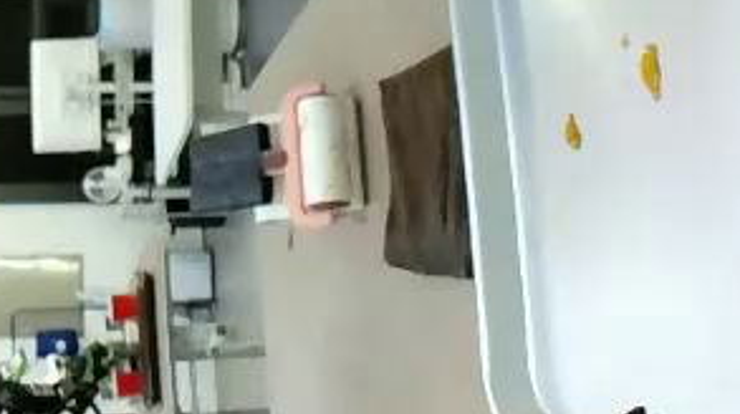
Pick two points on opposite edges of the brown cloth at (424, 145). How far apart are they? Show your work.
Physical size ≈ 16.5 cm
Endpoints: (422, 62), (428, 274)
Apparent size = √((428 − 422)² + (274 − 62)²) = 212 px
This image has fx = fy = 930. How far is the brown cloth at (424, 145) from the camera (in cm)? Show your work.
Depth = focal length × physical size / apparent size = 930 × 16.5 / 212 = 72.4 cm
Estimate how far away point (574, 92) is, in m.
0.52
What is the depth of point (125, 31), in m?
5.70
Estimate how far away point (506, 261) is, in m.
0.57
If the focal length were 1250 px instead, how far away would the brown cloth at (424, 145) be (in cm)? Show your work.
Depth = focal length × physical size / apparent size = 1250 × 16.5 / 212 = 97.3 cm
